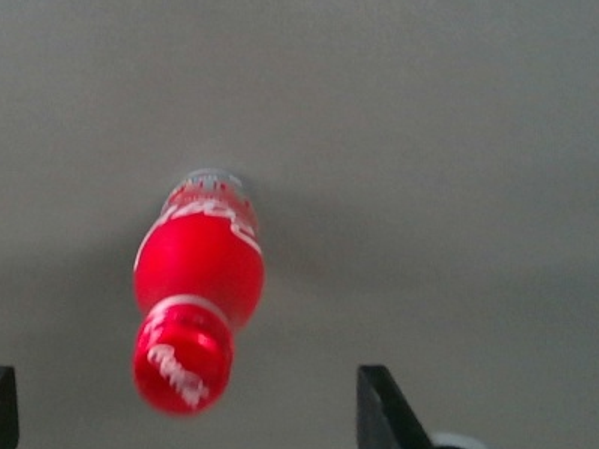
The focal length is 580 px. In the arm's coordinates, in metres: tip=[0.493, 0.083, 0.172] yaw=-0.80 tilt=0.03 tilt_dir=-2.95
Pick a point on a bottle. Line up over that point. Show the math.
Bottle: at (198, 268)
Going straight down, the gripper lands at: (181, 370)
Gap right in the picture ≈ 0.003 m
Gap up in the picture ≈ 0.016 m
Picture right, in the arm's axes = (cos(yaw), sin(yaw)) = (cos(-0.80), sin(-0.80)) = (0.697, -0.717)
Picture up, in the arm's axes = (-sin(yaw), cos(yaw)) = (0.717, 0.697)
Move = gap right × picture right + gap up × picture up = 0.003 × (0.697, -0.717) + 0.016 × (0.717, 0.697) = (0.014, 0.009) m
Target = tip + move = (0.493, 0.083) + (0.014, 0.009) = (0.507, 0.092) m
Distance to move = √(0.014² + 0.009²) = 0.017 m
Lined up before the move (within 0.02 m)? 0.017 < 0.02, so yes
